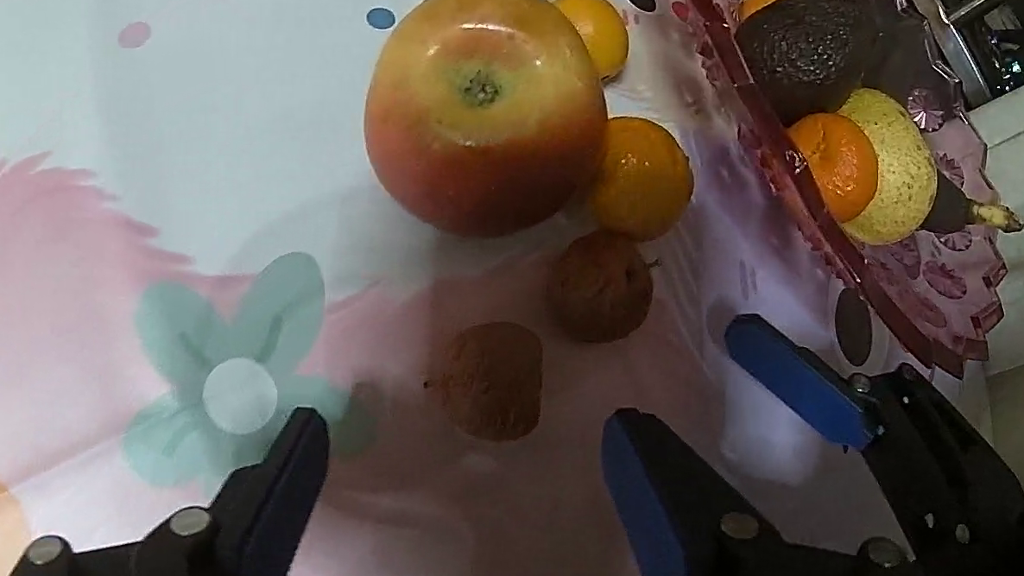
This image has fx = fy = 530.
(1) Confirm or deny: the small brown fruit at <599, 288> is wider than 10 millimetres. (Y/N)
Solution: Y
